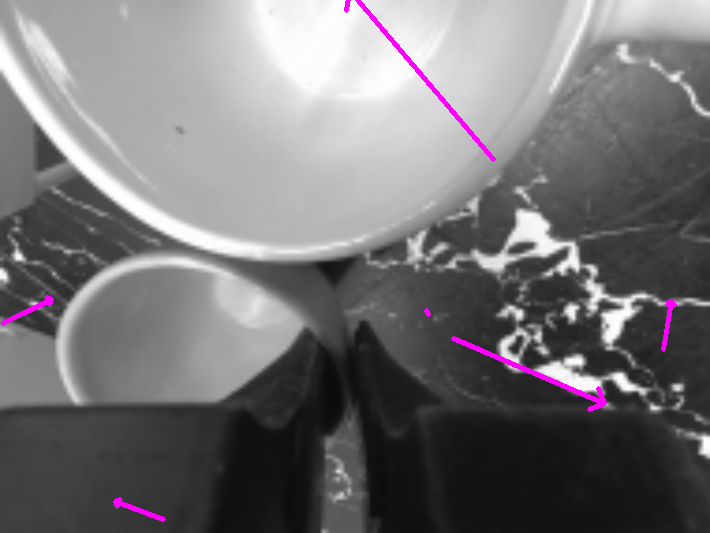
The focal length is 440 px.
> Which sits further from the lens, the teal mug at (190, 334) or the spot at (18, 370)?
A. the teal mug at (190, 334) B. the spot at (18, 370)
B
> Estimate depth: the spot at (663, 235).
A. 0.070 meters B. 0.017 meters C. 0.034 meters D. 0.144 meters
D
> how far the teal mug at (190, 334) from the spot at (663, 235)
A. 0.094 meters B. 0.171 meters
B
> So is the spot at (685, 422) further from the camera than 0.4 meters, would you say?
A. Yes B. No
B
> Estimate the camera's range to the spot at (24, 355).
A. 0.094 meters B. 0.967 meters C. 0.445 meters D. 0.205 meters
D
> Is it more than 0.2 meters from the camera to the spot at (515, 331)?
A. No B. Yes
A
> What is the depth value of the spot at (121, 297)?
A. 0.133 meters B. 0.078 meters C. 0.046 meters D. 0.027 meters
A
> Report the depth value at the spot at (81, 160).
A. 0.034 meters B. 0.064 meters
B
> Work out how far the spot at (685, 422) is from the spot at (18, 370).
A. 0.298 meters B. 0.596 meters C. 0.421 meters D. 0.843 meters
A
